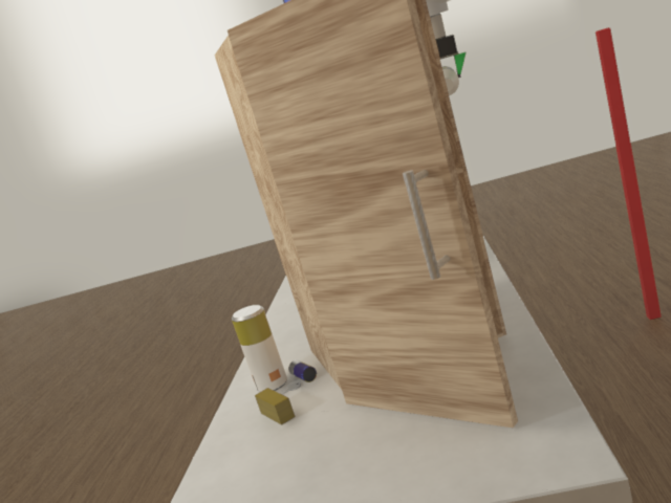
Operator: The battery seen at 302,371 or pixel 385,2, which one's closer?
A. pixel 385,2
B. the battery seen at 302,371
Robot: A
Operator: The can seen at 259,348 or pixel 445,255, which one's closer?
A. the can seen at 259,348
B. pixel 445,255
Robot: B
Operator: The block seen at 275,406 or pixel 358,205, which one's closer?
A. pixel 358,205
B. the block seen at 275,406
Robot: A
